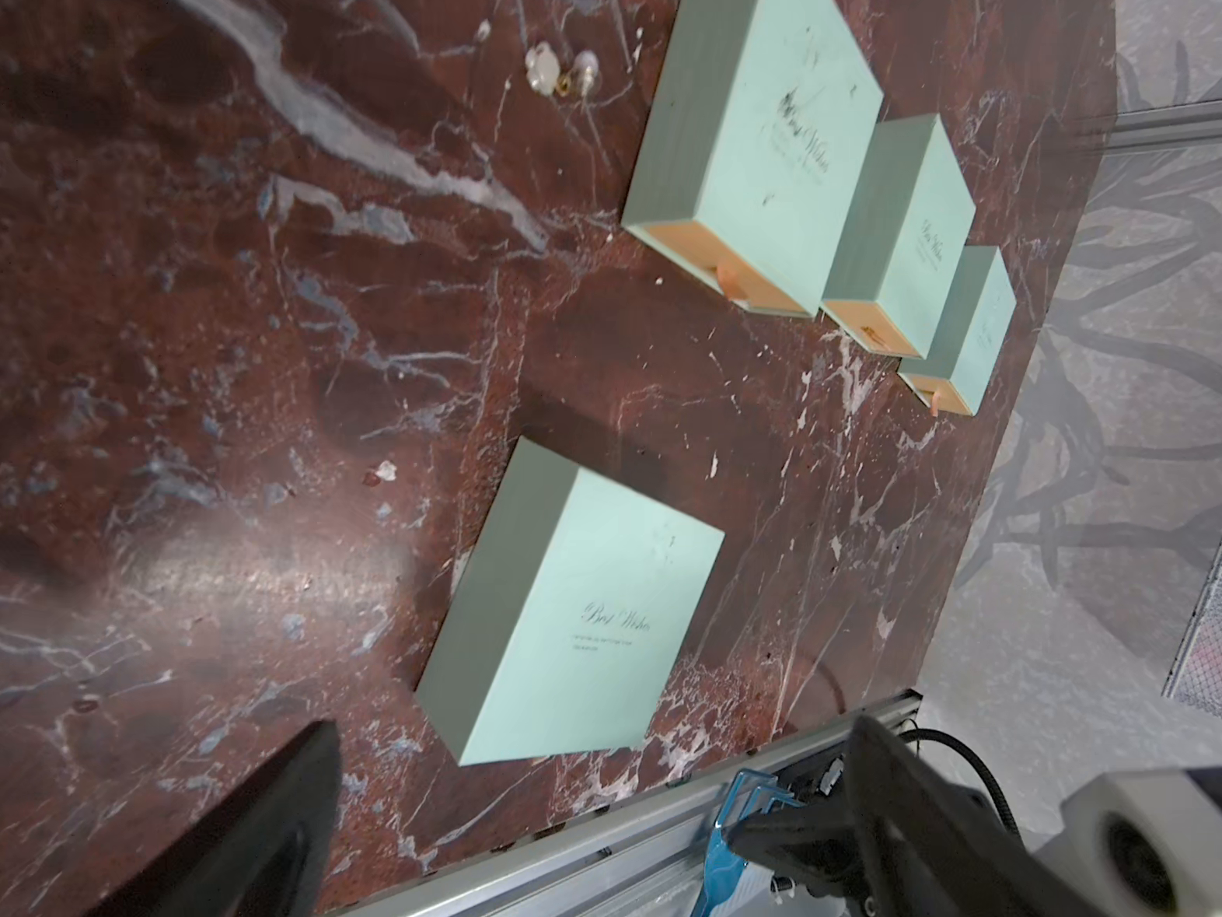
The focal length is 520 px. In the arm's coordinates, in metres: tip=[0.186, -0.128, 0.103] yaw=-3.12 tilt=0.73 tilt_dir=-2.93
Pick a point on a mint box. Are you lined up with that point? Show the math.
Mint box: pixel (913, 208)
Going straight down, the gripper lands at: (387, 542)
Error right in the picture ≈ 0.259 m
Error up in the picture ≈ 0.097 m
Picture right, in the arm's axes = (cos(yaw), sin(yaw)) = (cos(-3.12), sin(-3.12)) = (-1.000, -0.022)
Picture up, in the arm's axes = (-sin(yaw), cos(yaw)) = (0.022, -1.000)
Move = error right × picture right + error up × picture up = 0.259 × (-1.000, -0.022) + 0.097 × (0.022, -1.000) = (-0.257, -0.103) m
Target = tip + move = (0.186, -0.128) + (-0.257, -0.103) = (-0.071, -0.231) m
Length of the move = √((-0.257)² + (-0.103)²) = 0.277 m
Lined up (within 0.02 m)? 0.277 ≥ 0.02, so no
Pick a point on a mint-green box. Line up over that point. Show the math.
Mint-green box: pixel (948, 377)
Going straight down, the gripper lands at: (387, 542)
Error right in the picture ≈ 0.376 m
Error up in the picture ≈ 0.001 m
Picture right, in the arm's axes = (cos(yaw), sin(yaw)) = (cos(-3.12), sin(-3.12)) = (-1.000, -0.022)
Picture up, in the arm's axes = (-sin(yaw), cos(yaw)) = (0.022, -1.000)
Move = error right × picture right + error up × picture up = 0.376 × (-1.000, -0.022) + 0.001 × (0.022, -1.000) = (-0.376, -0.009) m
Target = tip + move = (0.186, -0.128) + (-0.376, -0.009) = (-0.190, -0.137) m
Length of the move = √((-0.376)² + (-0.009)²) = 0.376 m
Lined up before the move (within 0.02 m)? 0.376 ≥ 0.02, so no
